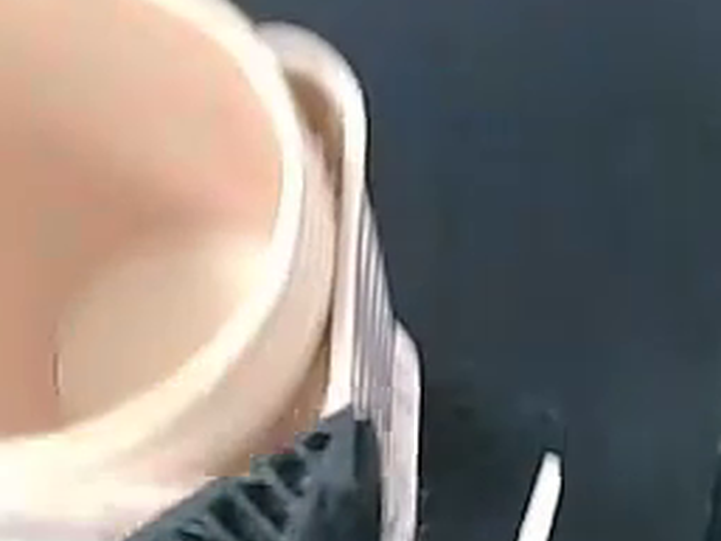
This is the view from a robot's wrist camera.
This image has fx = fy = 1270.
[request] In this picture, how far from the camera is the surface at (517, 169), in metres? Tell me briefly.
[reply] Seen from the camera, the surface at (517, 169) lies at a depth of 0.352 m.
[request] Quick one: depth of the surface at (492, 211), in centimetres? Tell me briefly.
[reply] The surface at (492, 211) sits 34.9 cm from the camera.
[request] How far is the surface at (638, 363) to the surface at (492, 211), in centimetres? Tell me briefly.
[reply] From the surface at (638, 363) to the surface at (492, 211) it is 5.8 cm.
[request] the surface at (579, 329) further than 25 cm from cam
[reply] yep
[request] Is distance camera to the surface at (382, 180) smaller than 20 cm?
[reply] nope
